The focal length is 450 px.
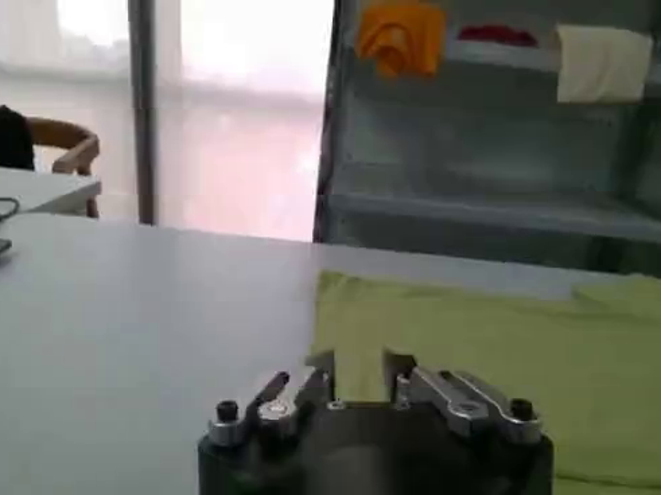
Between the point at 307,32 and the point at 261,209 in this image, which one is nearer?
the point at 307,32

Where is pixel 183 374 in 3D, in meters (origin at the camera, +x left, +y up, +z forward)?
(0.097, -0.084, 0.291)

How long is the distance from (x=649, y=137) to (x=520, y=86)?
1.286 feet

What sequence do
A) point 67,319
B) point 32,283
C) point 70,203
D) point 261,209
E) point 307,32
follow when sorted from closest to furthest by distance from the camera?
point 67,319 < point 32,283 < point 70,203 < point 307,32 < point 261,209

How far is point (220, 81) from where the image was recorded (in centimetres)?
156.5

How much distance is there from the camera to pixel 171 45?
1.539 m

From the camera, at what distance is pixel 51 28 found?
5.104 feet

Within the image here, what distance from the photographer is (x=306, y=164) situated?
1.633 m

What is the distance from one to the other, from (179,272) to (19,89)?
166.8 cm

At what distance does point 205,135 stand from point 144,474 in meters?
1.552

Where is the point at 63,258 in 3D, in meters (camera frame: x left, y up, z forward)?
(0.264, -0.011, 0.439)

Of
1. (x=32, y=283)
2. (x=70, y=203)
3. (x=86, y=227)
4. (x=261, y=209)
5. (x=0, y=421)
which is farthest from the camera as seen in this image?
(x=261, y=209)

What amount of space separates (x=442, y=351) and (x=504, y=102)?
3.928ft

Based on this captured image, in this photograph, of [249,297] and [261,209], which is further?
[261,209]

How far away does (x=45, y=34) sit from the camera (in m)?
1.563

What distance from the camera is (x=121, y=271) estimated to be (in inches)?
16.77

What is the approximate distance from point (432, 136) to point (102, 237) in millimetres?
1097

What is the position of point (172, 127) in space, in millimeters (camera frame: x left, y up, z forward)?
(577, 441, 1631)

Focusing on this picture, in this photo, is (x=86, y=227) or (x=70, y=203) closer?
(x=86, y=227)

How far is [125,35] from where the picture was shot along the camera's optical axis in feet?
5.093

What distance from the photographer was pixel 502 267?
21.08 inches

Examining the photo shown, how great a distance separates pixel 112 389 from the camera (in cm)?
27.1

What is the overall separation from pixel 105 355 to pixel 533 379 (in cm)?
30.3
